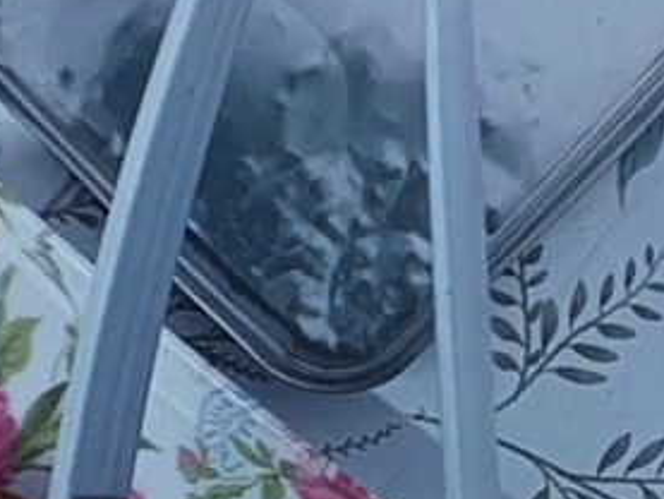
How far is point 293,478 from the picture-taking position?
14.9cm

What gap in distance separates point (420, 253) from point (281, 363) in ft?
0.118

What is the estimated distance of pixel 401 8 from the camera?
0.181 metres

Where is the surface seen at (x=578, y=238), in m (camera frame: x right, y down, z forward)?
(0.052, -0.003, 0.169)

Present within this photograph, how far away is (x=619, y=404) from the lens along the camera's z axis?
0.524ft

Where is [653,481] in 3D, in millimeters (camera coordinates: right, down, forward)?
(66, 48, 155)

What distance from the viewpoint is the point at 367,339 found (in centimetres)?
16.3

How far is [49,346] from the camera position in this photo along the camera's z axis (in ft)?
0.537

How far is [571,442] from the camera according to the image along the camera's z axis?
0.158 m

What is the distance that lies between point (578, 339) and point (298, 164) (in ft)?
0.227

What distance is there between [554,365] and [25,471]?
0.112m

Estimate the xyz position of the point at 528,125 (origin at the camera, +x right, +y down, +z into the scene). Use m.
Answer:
(0.042, -0.027, 0.173)

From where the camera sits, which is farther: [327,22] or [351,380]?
[327,22]

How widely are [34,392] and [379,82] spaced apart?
3.85 inches

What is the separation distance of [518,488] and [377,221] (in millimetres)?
62

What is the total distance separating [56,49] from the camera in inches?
7.14

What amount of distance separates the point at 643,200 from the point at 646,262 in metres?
0.014

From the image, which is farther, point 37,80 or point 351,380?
point 37,80

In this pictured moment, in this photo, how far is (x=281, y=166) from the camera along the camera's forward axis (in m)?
0.172

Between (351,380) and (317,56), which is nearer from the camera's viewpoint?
(351,380)

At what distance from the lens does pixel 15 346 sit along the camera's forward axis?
6.46 inches
